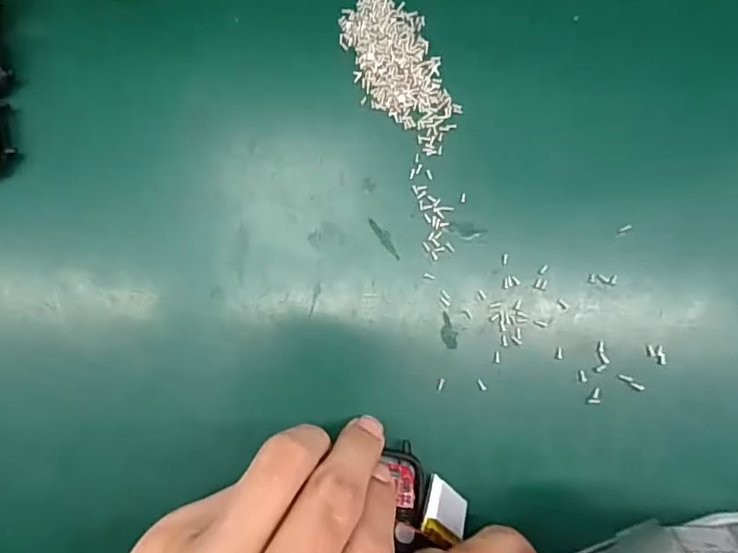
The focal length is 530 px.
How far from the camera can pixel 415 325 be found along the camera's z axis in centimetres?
23.1

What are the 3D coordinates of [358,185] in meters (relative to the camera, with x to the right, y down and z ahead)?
(-0.006, -0.041, 0.235)

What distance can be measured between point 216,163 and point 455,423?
0.15m

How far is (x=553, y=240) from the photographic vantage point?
242 mm

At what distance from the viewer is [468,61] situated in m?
0.25

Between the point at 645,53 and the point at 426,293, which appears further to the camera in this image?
the point at 645,53

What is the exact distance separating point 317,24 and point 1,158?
6.11 inches

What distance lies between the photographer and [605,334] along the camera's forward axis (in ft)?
0.79

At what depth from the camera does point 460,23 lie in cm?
24.9

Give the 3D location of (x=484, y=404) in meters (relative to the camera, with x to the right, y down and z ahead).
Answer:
(0.044, 0.050, 0.230)

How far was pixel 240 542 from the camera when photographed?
0.15 m

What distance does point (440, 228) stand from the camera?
0.24 metres

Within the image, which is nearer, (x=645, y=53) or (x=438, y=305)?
(x=438, y=305)

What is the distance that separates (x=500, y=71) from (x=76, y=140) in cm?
19.6

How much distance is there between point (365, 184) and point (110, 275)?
0.12m

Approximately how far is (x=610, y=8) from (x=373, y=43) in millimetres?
113

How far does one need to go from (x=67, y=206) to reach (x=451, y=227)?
6.62 inches

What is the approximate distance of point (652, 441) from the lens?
0.24m

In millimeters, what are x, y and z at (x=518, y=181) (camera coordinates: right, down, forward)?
(63, -42, 242)

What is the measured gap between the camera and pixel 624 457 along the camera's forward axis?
238 mm

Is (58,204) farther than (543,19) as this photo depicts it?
No
